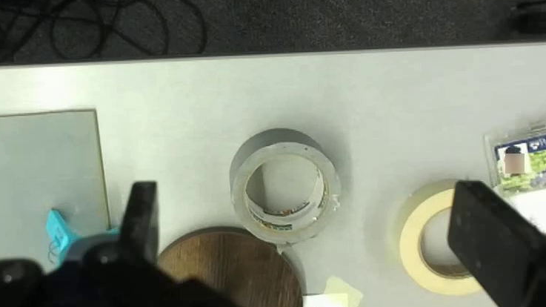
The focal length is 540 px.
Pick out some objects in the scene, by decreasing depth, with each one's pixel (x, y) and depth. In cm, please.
beige masking tape roll: [421, 209]; 54.3 cm
gray duct tape roll: [299, 224]; 53.6 cm

